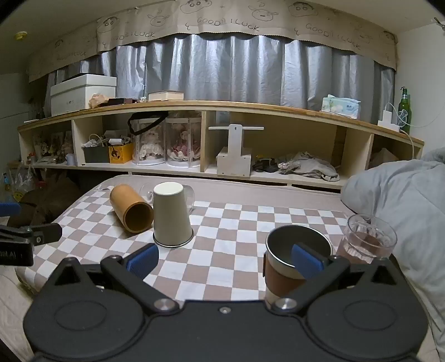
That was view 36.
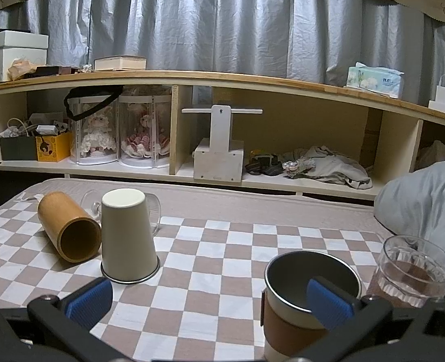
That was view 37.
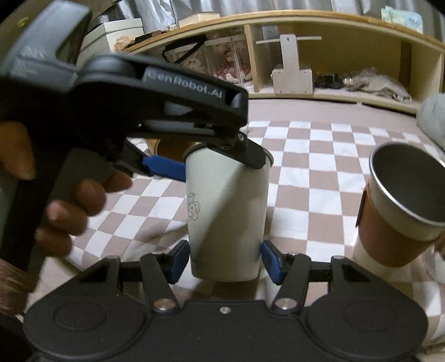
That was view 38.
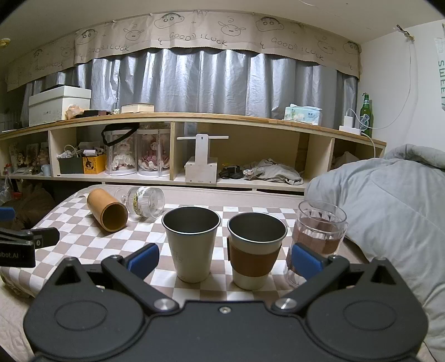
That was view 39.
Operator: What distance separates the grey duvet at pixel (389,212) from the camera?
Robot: 42 cm, roughly.
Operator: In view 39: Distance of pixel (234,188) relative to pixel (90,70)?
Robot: Somewhere around 112 cm.
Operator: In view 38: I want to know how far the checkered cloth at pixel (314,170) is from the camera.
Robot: Approximately 27 cm.
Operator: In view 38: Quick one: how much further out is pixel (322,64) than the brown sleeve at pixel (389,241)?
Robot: by 56 cm
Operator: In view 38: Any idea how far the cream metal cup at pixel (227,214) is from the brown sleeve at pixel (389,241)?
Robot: My estimate is 11 cm.
